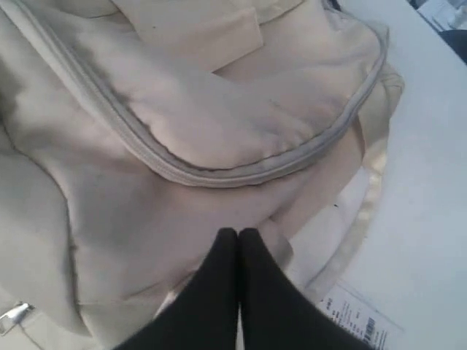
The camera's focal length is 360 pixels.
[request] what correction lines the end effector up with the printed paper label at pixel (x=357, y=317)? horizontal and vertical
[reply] Go 13.0 centimetres to the right and 21.9 centimetres down.
